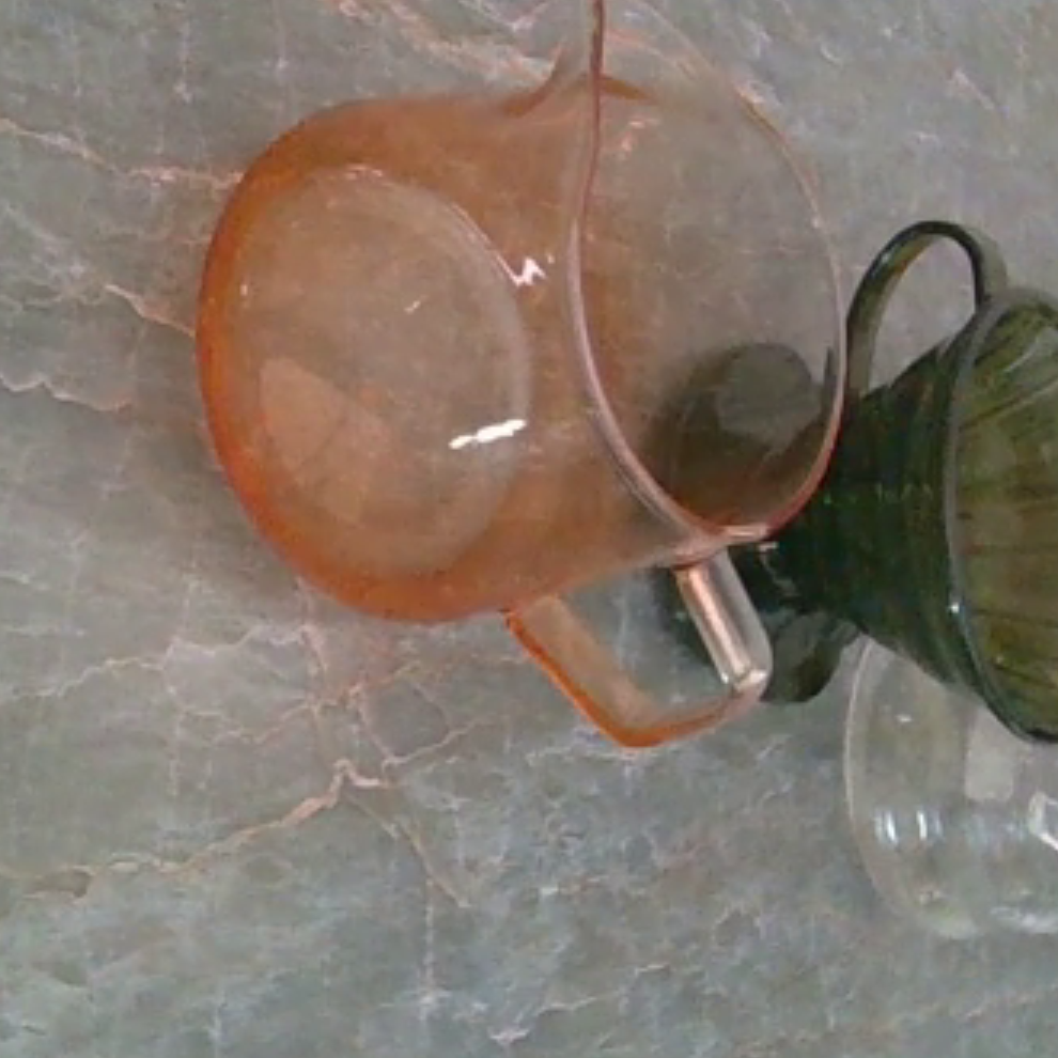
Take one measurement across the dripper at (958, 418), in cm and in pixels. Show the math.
Actual size ≈ 10.1 cm
Opposite edges: (919, 665), (987, 241)
Size in pixels = √((987 - 919)² + (665 - 241)²) = 429 px
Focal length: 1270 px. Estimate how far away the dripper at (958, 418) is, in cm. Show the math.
Depth = focal length × actual size / size in pixels = 1270 × 10.1 / 429 = 29.9 cm
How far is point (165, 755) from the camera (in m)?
0.224
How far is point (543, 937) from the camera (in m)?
0.284
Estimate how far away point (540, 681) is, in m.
0.290
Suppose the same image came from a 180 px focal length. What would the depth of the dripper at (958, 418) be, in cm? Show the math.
Depth = focal length × actual size / size in pixels = 180 × 10.1 / 429 = 4.2 cm
